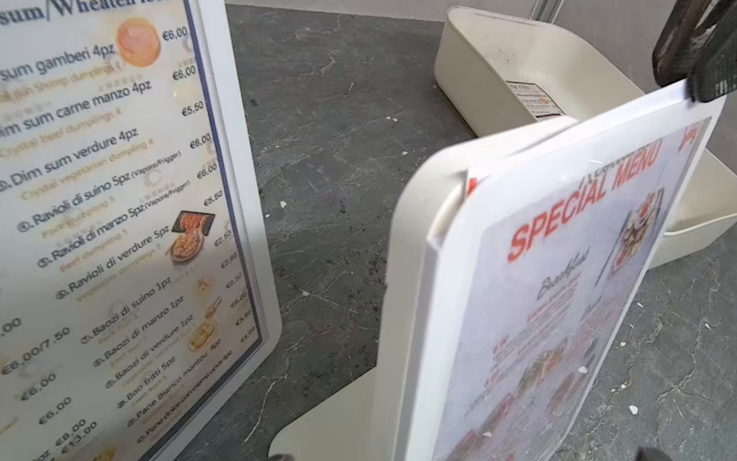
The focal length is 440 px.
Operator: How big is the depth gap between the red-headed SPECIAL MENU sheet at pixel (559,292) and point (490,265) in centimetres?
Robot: 3.7 cm
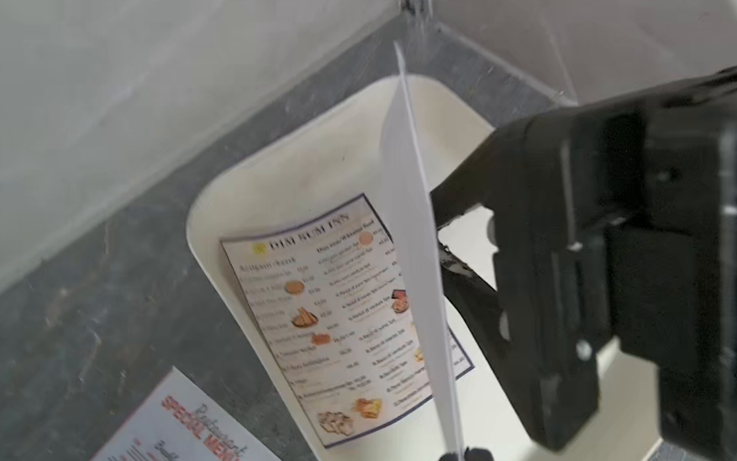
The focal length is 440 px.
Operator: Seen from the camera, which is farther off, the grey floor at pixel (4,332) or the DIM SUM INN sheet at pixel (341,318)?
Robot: the grey floor
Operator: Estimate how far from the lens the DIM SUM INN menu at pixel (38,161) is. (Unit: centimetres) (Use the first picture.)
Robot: 14.6 cm
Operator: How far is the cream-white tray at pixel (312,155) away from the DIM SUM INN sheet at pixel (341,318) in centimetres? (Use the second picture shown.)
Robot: 15.1 cm
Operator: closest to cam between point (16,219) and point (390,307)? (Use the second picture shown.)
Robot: point (390,307)
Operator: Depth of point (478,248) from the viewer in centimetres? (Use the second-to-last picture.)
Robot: 8.1 cm
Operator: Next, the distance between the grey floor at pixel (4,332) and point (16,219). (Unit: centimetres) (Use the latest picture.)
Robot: 9.5 cm
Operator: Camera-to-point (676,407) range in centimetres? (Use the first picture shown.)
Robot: 30.5 cm
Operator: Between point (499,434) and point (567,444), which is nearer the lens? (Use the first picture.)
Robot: point (499,434)
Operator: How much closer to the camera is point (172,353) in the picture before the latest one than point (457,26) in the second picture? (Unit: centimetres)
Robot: 42.0 cm
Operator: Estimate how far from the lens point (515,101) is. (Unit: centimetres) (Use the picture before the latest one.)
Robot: 41.1 cm
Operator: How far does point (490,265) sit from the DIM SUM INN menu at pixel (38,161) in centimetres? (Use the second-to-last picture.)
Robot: 13.0 cm
